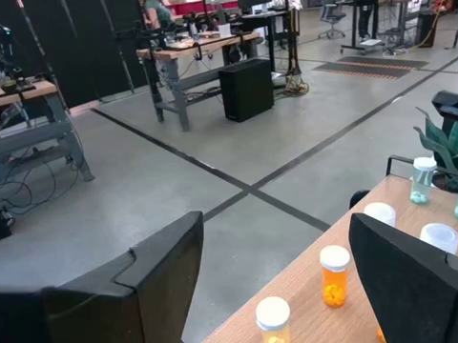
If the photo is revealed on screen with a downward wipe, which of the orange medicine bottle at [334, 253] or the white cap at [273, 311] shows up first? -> The orange medicine bottle.
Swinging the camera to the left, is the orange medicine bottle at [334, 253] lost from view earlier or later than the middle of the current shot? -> Earlier.
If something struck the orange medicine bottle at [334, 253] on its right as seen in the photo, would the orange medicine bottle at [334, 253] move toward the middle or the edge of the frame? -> The middle.
